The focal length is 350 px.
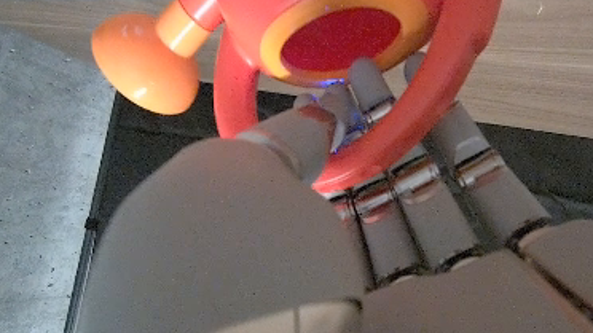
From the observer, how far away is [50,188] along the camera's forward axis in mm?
876

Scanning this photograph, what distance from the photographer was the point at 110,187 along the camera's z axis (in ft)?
2.859

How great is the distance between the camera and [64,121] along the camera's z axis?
34.86 inches

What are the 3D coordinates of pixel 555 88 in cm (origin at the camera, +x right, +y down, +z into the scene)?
(23.9, -6.7, 29.6)

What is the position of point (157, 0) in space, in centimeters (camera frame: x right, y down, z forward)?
(-14.5, -16.3, 42.3)

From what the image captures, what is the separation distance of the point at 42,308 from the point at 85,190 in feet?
0.843

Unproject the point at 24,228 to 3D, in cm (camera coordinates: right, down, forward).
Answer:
(-56.1, 12.4, 85.1)

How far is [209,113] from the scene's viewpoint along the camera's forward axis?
75.0 cm

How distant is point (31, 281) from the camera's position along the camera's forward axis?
0.873 meters

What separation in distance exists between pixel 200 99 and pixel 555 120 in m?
0.637

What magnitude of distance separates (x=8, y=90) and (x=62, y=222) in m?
0.272

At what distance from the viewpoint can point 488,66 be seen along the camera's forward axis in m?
0.300

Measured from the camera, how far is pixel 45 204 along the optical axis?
0.874 m

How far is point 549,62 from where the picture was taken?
26.2cm

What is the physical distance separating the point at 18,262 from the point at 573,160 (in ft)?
3.410

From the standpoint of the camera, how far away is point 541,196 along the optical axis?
0.380 metres

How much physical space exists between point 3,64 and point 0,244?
33.1 centimetres
